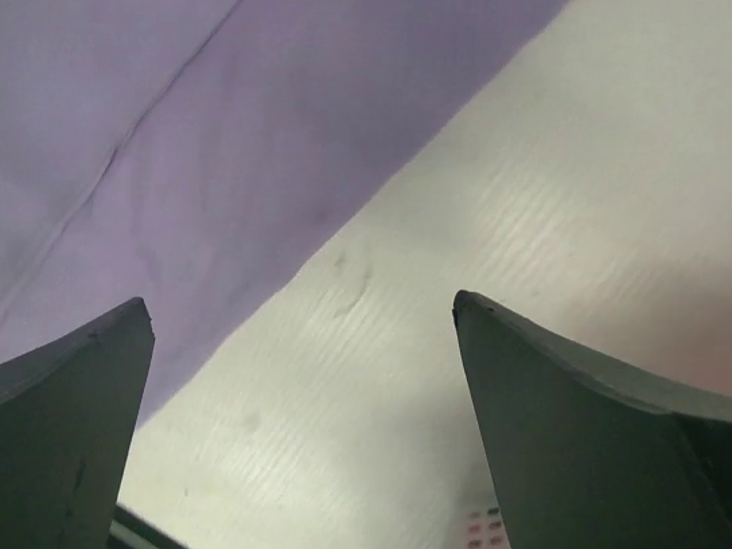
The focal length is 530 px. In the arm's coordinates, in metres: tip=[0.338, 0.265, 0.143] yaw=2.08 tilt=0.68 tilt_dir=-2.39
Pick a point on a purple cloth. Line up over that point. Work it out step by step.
Purple cloth: pixel (170, 97)
Spot straight below the gripper: (355, 220)
Offset right in the picture ≈ -0.102 m
Offset up in the picture ≈ 0.066 m
Picture right, in the arm's axes = (cos(yaw), sin(yaw)) = (cos(2.08), sin(2.08)) = (-0.487, 0.873)
Picture up, in the arm's axes = (-sin(yaw), cos(yaw)) = (-0.873, -0.487)
Move = offset right × picture right + offset up × picture up = -0.102 × (-0.487, 0.873) + 0.066 × (-0.873, -0.487) = (-0.008, -0.121) m
Target = tip + move = (0.338, 0.265) + (-0.008, -0.121) = (0.330, 0.144) m
Distance to move = √((-0.008)² + (-0.121)²) = 0.121 m
Lined up already (within 0.02 m)? 0.121 ≥ 0.02, so no
